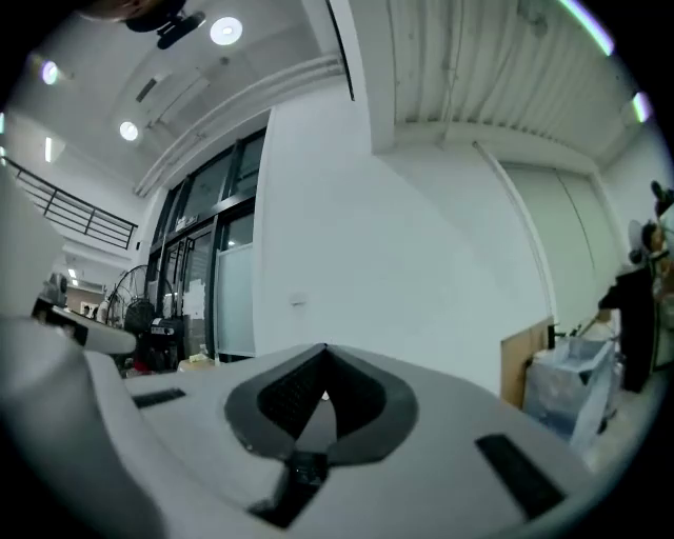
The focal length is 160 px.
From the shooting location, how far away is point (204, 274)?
1.82 m

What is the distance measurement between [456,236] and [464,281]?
315 mm

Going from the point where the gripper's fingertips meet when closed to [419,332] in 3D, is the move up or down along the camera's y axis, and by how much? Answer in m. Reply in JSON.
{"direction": "down", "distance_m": 0.335}

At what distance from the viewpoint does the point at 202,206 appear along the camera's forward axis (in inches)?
89.59

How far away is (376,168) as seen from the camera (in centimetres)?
117.7

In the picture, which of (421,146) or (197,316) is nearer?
(421,146)

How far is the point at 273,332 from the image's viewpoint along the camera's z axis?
1069 mm

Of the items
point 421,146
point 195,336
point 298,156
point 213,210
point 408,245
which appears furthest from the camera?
point 213,210

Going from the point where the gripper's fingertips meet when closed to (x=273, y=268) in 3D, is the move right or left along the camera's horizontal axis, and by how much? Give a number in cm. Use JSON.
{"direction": "left", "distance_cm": 43.4}

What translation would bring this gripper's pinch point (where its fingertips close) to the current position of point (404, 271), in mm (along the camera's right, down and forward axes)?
(479, -32, 847)

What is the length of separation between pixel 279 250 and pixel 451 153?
1.78 meters

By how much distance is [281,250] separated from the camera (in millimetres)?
1203

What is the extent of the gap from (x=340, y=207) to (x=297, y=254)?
1.576 feet

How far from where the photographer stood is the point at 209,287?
1644mm

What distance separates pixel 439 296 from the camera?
86.4 cm

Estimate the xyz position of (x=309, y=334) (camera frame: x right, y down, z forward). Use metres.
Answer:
(-0.143, 0.443, 1.008)

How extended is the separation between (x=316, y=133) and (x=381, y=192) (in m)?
1.13

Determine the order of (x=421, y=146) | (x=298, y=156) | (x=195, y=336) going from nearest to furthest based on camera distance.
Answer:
1. (x=421, y=146)
2. (x=298, y=156)
3. (x=195, y=336)

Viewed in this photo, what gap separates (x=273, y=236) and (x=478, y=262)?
153.7cm

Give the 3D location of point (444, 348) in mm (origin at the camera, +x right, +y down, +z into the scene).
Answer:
(693, 493, 780)

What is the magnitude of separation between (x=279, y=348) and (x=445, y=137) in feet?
7.51

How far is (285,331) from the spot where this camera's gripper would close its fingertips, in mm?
1067

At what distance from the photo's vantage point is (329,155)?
1.32m

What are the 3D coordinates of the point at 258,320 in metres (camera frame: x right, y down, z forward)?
(-0.541, 0.397, 1.103)

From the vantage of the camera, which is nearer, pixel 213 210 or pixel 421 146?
pixel 421 146

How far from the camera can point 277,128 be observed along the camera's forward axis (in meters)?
1.68

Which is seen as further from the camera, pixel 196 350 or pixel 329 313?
pixel 196 350
